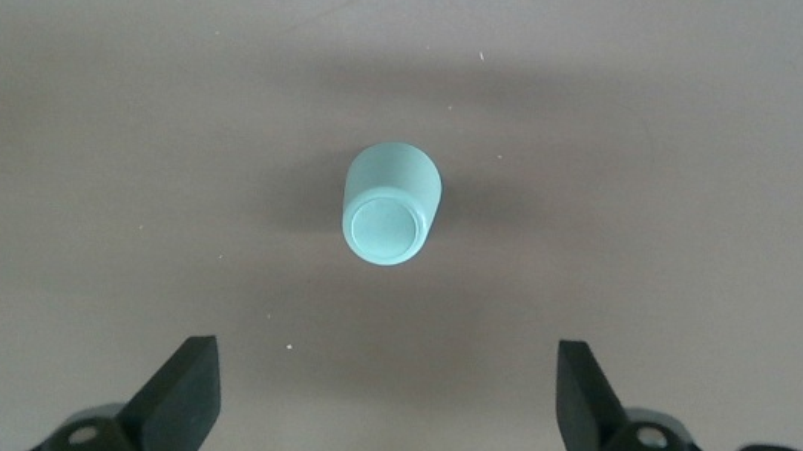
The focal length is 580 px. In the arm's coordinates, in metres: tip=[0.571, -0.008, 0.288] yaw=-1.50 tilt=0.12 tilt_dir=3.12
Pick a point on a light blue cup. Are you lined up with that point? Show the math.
Light blue cup: at (394, 183)
Spot straight below the gripper: (419, 133)
Error right in the picture ≈ -0.015 m
Error up in the picture ≈ -0.018 m
Picture right, in the arm's axes = (cos(yaw), sin(yaw)) = (cos(-1.50), sin(-1.50)) = (0.071, -0.997)
Picture up, in the arm's axes = (-sin(yaw), cos(yaw)) = (0.997, 0.071)
Move = error right * picture right + error up * picture up = -0.015 * (0.071, -0.997) + (-0.018) * (0.997, 0.071) = (-0.019, 0.014) m
New position = tip + move = (0.571, -0.008) + (-0.019, 0.014) = (0.552, 0.006) m
Distance to move = sqrt((-0.019)^2 + 0.014^2) = 0.024 m
Lined up (within 0.02 m)? 0.024 >= 0.02, so no
